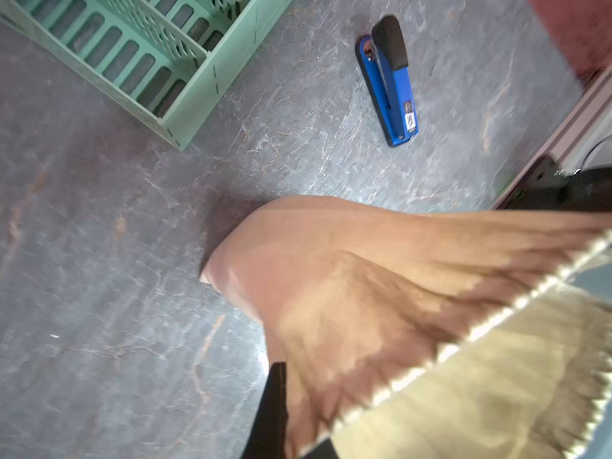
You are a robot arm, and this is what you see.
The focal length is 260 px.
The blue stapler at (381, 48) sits 0.346 m from the camera.
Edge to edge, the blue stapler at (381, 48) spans 0.056 m.
